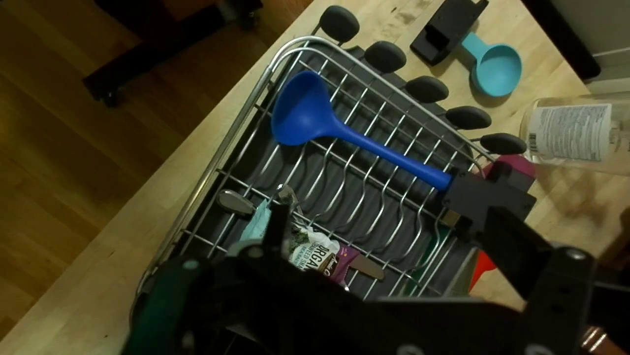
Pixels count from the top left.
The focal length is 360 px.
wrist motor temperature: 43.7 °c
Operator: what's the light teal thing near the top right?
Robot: a scoop or measuring spoon
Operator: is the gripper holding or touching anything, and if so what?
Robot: looks like the blue ladle's handle
Operator: Using depth, how far is pixel x=63, y=134 from the long blue plastic ladle seen at x=336, y=128?
Robot: 53.3in.
Operator: what is distance of pixel x=225, y=91 to the camera
Robot: 56.5in.
Operator: Compute the depth of the long blue plastic ladle seen at x=336, y=128 in camera coordinates.
Robot: 17.1in.
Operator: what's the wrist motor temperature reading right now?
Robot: 43.7 °c
Operator: How far back from the lens is pixel x=9, y=179?
Robot: 53.4in.
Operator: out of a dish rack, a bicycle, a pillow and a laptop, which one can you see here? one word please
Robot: rack
